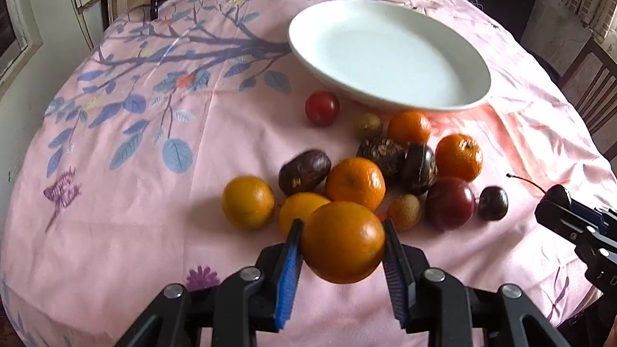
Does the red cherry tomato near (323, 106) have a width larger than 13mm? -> Yes
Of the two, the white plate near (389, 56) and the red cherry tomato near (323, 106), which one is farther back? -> white plate
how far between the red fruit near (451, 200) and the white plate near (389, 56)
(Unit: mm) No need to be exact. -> 213
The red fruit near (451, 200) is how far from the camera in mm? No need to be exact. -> 171
